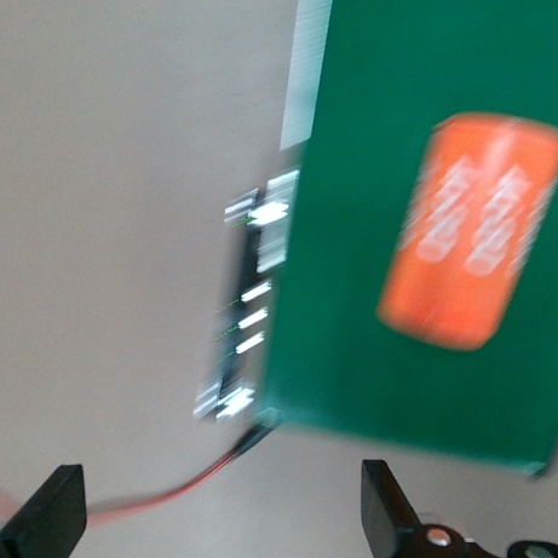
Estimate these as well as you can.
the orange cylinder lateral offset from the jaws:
0.105 m to the right
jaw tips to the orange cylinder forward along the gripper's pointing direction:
0.045 m
